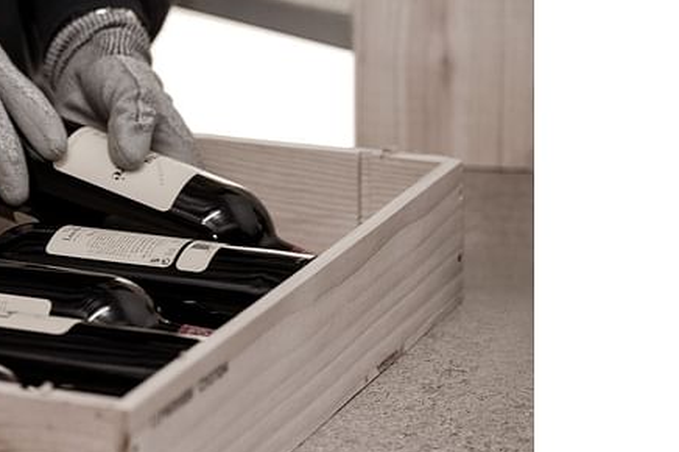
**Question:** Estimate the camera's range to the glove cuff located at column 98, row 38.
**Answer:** The camera is 1.83 metres from the glove cuff located at column 98, row 38.

